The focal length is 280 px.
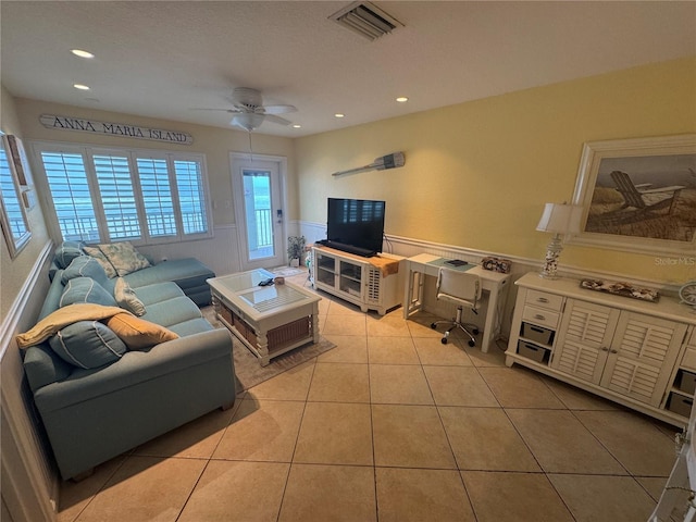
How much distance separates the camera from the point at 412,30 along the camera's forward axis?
159 cm

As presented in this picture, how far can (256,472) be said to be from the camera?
61.7 inches

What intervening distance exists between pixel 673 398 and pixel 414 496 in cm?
181

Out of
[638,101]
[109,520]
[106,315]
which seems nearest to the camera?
[109,520]

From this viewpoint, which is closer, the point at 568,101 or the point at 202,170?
the point at 568,101

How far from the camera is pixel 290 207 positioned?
5.29 meters

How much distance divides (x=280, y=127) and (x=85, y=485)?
13.8ft

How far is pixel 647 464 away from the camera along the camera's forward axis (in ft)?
5.35

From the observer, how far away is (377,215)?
343cm

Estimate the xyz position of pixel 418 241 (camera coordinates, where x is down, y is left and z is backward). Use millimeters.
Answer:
(-235, -864, -3473)

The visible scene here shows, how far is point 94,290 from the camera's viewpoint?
77.4 inches

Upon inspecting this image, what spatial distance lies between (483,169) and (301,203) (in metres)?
3.33

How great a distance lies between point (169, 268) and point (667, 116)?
4.90m

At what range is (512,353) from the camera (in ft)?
8.02

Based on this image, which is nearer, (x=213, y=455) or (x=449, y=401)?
(x=213, y=455)

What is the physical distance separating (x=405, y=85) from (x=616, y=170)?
1748 mm

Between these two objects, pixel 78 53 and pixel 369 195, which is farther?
pixel 369 195

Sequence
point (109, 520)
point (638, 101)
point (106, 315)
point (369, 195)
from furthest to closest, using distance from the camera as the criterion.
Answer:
point (369, 195), point (638, 101), point (106, 315), point (109, 520)

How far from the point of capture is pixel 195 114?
137 inches

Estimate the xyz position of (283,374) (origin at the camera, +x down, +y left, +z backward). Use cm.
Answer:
(95, 54, -236)

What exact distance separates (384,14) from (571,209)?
1883 millimetres

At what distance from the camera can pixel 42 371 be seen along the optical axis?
1325mm

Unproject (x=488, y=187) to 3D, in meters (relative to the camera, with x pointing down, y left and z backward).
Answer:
(-0.73, -1.39, -2.79)
